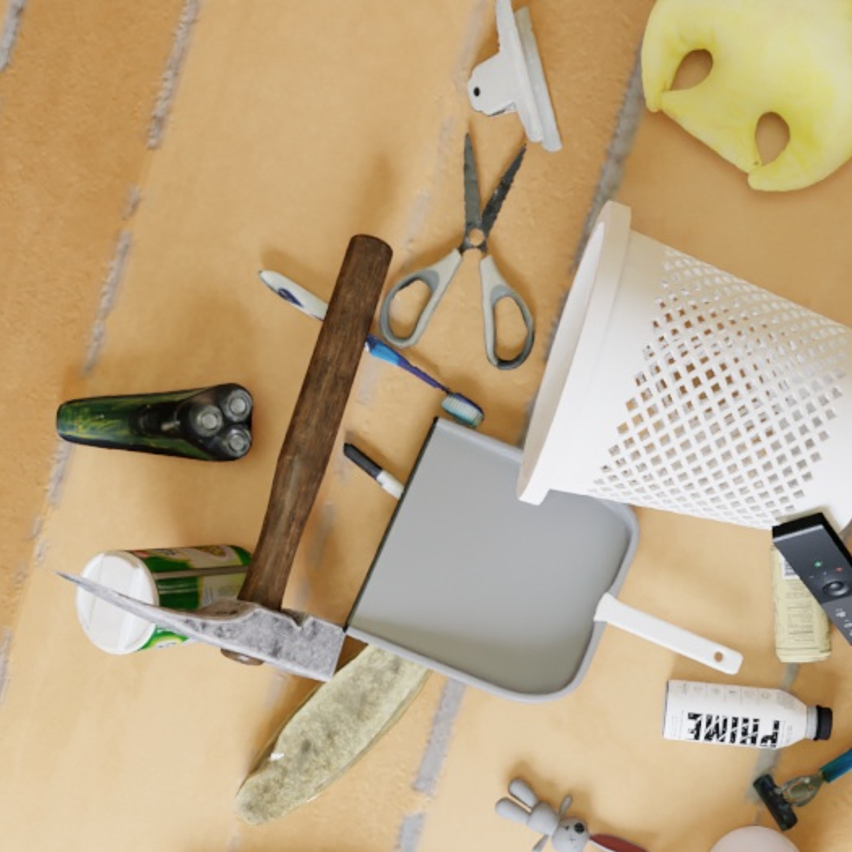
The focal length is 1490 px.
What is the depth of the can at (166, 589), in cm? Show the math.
Edge pixels: (74, 598), (241, 588)
Actual size parallel to the image plane ≈ 11.2 cm
Size in pixels = √((241 − 74)² + (598 − 588)²) = 167 px
Depth = focal length × actual size ÷ size in pixels = 1490 × 11.2 ÷ 167 = 99.9 cm
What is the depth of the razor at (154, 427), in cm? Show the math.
Edge pixels: (56, 422), (252, 422)
Actual size parallel to the image plane ≈ 13.6 cm
Size in pixels = 252 − 56 = 196 px
Depth = focal length × actual size ÷ size in pixels = 1490 × 13.6 ÷ 196 = 103.4 cm
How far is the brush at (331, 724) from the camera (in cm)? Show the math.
Edge pixels: (242, 819), (404, 658)
Actual size parallel to the image plane ≈ 16.0 cm
Size in pixels = √((404 − 242)² + (819 − 658)²) = 228 px
Depth = focal length × actual size ÷ size in pixels = 1490 × 16.0 ÷ 228 = 104.6 cm
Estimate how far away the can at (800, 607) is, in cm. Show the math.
Edge pixels: (778, 549), (782, 662)
Actual size parallel to the image plane ≈ 7.8 cm
Size in pixels = √((782 − 778)² + (662 − 549)²) = 113 px
Depth = focal length × actual size ÷ size in pixels = 1490 × 7.8 ÷ 113 = 102.8 cm
